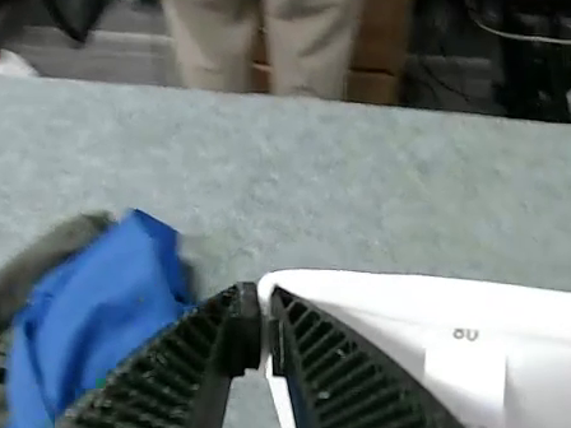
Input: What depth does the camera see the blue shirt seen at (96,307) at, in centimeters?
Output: Around 40.0 cm
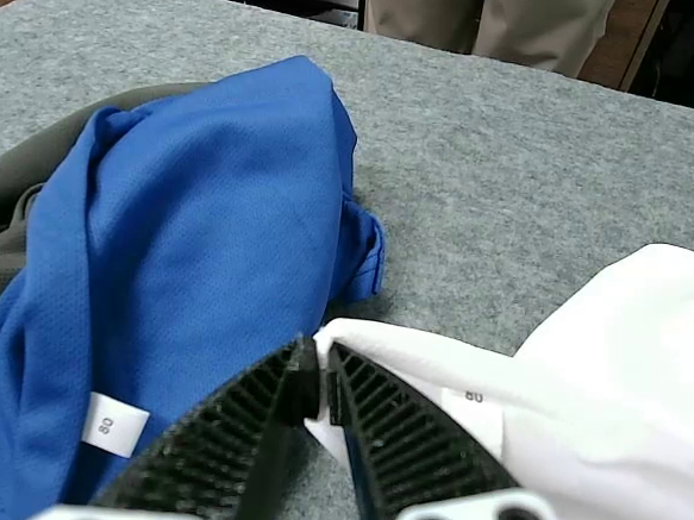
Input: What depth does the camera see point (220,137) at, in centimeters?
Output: Around 19.6 cm
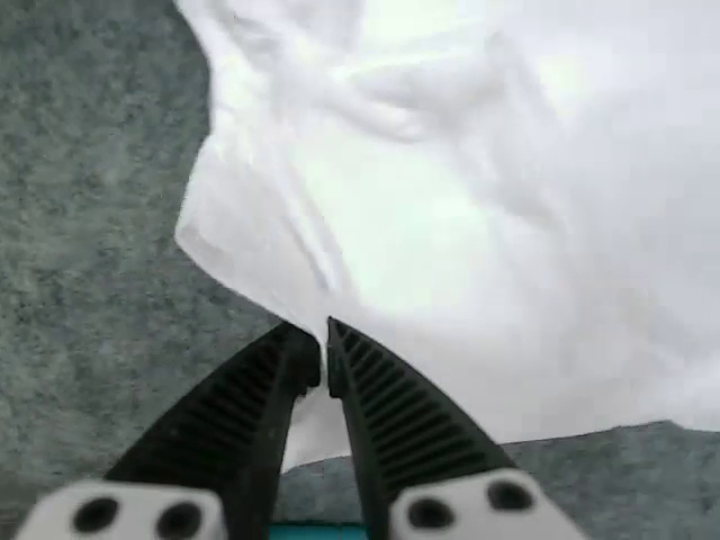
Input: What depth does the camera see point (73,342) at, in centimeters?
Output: Around 17.3 cm
